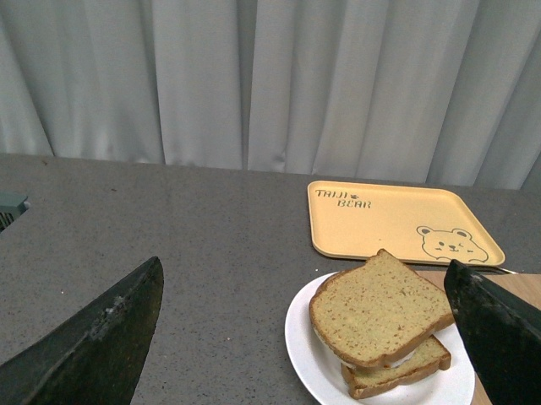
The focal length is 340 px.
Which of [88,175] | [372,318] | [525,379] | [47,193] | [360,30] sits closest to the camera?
[525,379]

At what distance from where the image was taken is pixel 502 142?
715mm

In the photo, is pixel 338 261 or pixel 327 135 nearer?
pixel 338 261

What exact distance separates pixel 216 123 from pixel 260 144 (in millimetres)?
101

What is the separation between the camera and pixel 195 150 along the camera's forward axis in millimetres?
743

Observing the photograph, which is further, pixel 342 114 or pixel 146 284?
pixel 342 114

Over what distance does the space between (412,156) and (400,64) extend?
0.649ft

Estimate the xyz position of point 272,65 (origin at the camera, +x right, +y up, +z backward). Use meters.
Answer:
(0.005, 0.263, -0.621)

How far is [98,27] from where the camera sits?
594 millimetres

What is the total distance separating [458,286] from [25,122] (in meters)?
0.875

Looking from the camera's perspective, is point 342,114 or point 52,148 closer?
point 342,114

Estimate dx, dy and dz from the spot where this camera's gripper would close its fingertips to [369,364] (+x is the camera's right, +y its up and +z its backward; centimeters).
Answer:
(8.4, -12.5, -21.0)

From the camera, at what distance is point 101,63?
0.626 metres

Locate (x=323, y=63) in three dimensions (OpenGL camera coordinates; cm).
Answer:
(9.9, 26.8, -62.7)

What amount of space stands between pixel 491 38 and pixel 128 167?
76.3 cm

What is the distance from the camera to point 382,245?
1.844 feet

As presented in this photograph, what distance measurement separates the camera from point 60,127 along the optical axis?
2.429 feet

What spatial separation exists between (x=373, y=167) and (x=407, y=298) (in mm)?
431

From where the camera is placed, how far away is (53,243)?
0.520m

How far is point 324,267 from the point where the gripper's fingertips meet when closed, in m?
0.418

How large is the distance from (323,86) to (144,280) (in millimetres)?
633

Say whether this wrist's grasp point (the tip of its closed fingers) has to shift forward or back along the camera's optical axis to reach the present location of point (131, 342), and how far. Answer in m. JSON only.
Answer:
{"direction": "back", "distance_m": 0.021}

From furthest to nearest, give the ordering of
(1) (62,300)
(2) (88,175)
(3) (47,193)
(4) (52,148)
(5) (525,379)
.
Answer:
1. (4) (52,148)
2. (2) (88,175)
3. (3) (47,193)
4. (1) (62,300)
5. (5) (525,379)

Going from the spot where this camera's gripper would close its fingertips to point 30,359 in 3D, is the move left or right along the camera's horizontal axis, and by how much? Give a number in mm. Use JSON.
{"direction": "left", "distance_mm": 53}

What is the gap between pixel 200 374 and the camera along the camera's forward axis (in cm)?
35.5

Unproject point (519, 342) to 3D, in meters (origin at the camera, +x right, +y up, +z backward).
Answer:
(0.054, -0.029, -0.072)

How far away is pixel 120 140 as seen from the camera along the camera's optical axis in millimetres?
736
